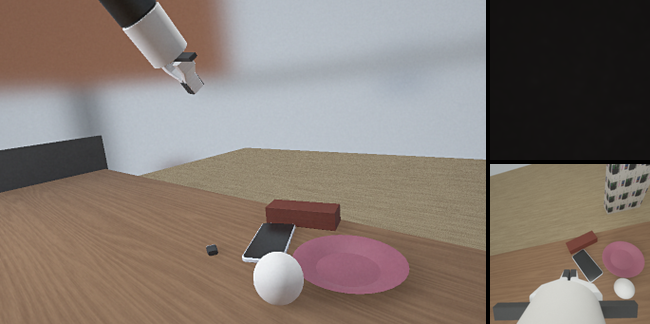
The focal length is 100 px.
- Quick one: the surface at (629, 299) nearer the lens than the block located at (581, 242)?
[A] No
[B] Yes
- [B] Yes
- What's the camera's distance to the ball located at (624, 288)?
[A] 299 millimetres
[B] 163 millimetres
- [A] 299 millimetres
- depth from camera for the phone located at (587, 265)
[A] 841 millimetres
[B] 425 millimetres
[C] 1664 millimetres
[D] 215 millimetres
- [B] 425 millimetres
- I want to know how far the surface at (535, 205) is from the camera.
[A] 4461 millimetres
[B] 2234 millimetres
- [B] 2234 millimetres
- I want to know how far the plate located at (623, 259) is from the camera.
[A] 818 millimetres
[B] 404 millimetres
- [B] 404 millimetres
